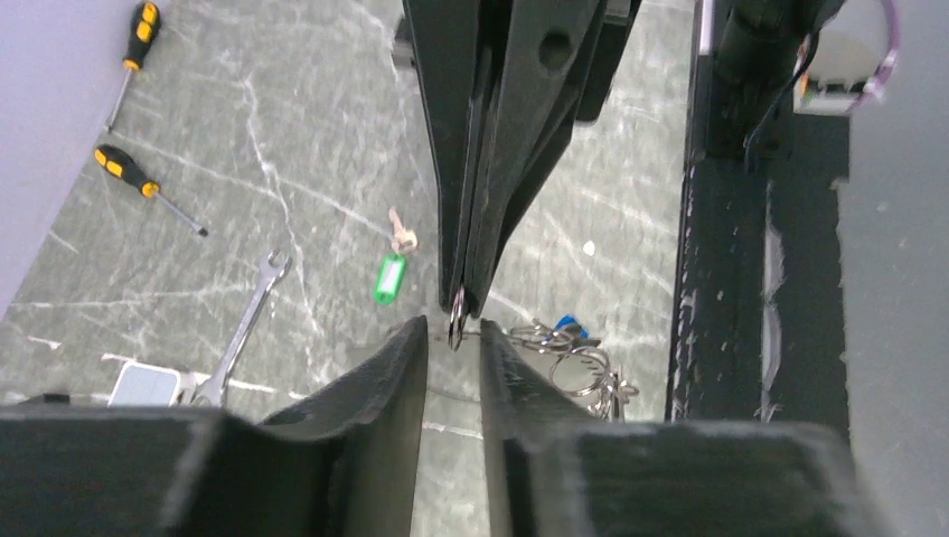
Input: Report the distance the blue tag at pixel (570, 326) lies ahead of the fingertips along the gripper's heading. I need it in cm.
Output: around 14.0 cm
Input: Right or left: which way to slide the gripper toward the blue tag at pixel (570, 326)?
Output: right
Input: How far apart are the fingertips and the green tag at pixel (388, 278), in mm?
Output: around 312 mm
